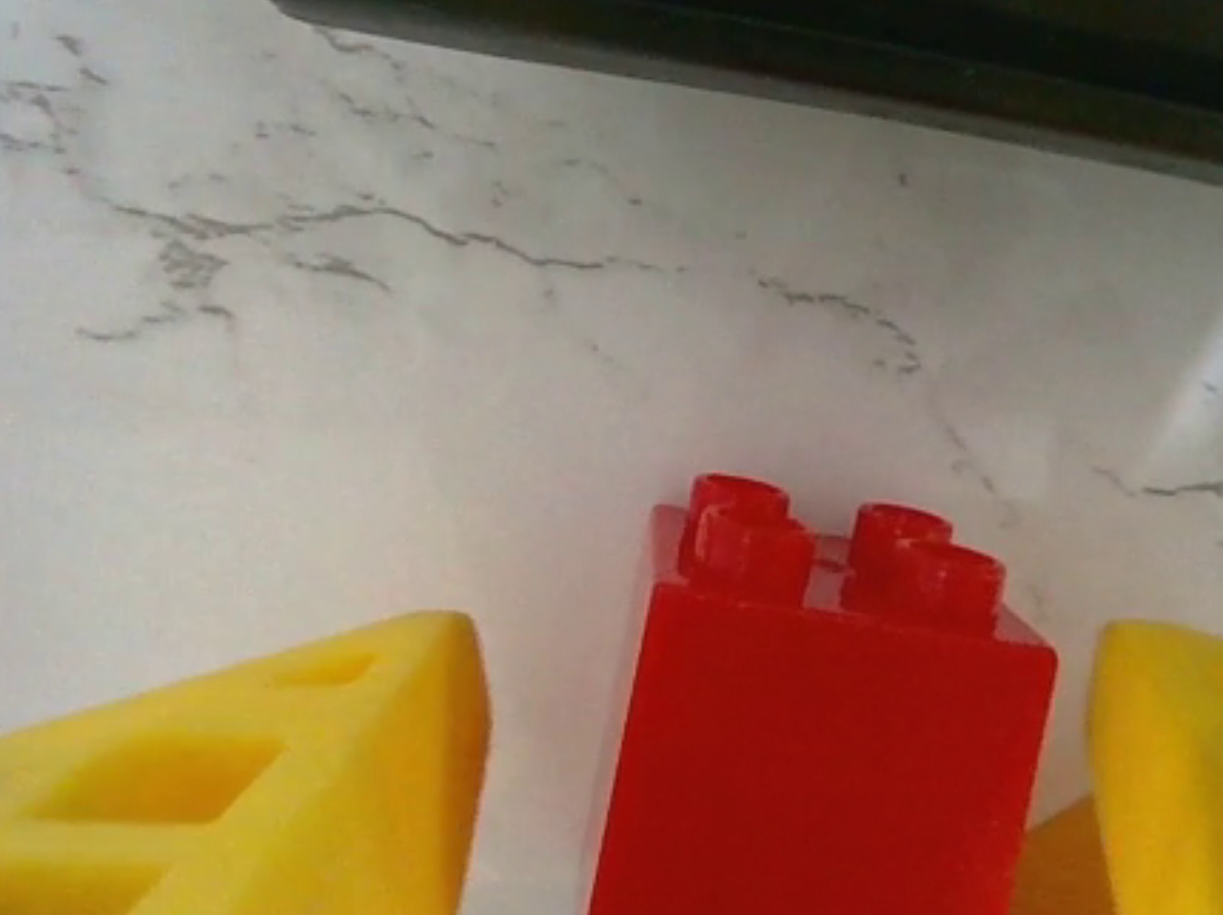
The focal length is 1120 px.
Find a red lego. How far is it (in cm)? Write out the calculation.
Pixel: (811, 819)
Edges: (621, 740), (1028, 811)
Apparent span = √((1028 − 621)² + (811 − 740)²) = 413 px
True span ≈ 3.2 cm
Depth = focal length × true span ÷ apparent span = 1120 × 3.2 ÷ 413 = 8.7 cm
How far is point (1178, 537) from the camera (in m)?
0.118
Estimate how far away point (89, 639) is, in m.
0.106
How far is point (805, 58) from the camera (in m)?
0.081
